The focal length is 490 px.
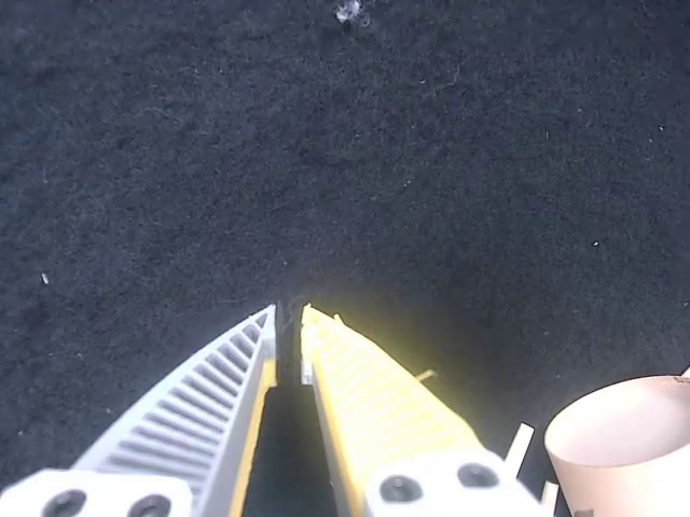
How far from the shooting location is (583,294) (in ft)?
0.60

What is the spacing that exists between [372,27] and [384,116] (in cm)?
3.0

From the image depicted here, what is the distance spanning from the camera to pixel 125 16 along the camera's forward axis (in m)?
0.14

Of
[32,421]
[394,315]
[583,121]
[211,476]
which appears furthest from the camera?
[583,121]

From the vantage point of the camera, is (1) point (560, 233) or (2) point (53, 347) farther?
(1) point (560, 233)

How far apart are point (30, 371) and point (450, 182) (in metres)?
0.14

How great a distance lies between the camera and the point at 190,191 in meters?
0.14

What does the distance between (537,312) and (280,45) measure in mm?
127

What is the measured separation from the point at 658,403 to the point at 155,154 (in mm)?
174

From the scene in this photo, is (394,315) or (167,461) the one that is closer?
(167,461)

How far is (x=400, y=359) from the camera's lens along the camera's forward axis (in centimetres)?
16.2

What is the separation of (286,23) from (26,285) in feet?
0.36

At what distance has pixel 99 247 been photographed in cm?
13.8

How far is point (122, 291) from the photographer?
139 millimetres

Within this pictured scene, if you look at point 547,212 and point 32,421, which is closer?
point 32,421

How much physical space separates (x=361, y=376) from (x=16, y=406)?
96 millimetres

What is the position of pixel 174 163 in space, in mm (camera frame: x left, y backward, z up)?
(47, -144, 26)

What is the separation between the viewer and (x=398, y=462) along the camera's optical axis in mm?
78

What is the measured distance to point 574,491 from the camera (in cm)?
14.9

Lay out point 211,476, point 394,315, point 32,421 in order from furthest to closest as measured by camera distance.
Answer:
point 394,315
point 32,421
point 211,476

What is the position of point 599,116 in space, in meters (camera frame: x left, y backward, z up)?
(-0.102, -0.189, 0.052)

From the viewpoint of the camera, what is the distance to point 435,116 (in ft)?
0.56

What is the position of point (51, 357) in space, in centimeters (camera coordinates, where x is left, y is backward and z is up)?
(7.6, -13.4, -2.9)
